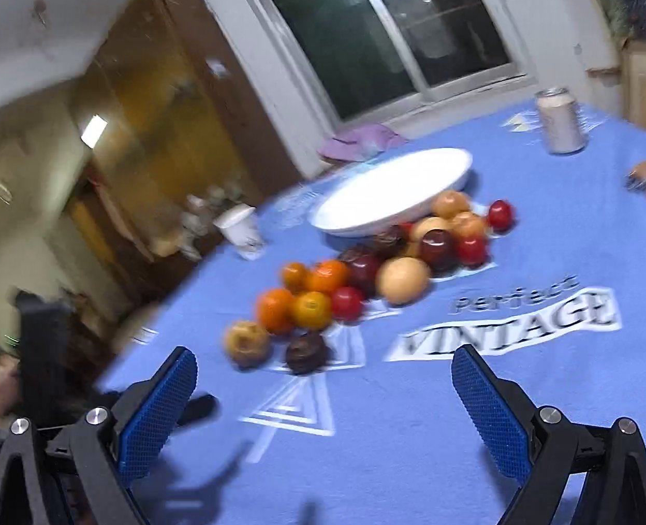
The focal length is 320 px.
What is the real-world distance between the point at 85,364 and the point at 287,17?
3696mm

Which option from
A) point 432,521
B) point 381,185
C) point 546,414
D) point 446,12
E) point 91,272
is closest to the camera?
point 546,414

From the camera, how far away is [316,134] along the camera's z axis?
1645 millimetres

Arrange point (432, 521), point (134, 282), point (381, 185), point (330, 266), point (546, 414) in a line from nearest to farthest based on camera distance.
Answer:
point (546, 414) < point (432, 521) < point (330, 266) < point (381, 185) < point (134, 282)

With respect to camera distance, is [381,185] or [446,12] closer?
[381,185]

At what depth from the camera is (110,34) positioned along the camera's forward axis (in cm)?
118.3

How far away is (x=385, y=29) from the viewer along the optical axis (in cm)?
130.1

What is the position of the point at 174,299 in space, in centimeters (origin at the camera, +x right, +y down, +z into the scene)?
(-30.4, 7.6, 60.2)

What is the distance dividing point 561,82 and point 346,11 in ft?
3.792

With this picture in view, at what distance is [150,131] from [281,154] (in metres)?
0.777

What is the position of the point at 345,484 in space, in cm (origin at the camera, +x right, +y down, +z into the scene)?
(1.3, 12.8, 15.0)

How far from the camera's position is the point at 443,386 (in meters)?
0.177

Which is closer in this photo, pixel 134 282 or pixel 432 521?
pixel 432 521

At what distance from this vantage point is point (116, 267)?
1.873 m

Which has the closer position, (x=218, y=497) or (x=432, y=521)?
(x=432, y=521)

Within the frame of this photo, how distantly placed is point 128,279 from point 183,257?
0.624 m

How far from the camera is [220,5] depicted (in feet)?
4.270

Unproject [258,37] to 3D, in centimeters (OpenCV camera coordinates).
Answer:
(-35.6, -121.8, 139.1)

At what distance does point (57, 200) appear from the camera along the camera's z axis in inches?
114.64

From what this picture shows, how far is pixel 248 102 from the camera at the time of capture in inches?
58.77

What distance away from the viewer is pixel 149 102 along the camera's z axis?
1389 millimetres

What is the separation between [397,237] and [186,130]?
153.2 cm

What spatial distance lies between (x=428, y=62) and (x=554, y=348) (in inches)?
64.41
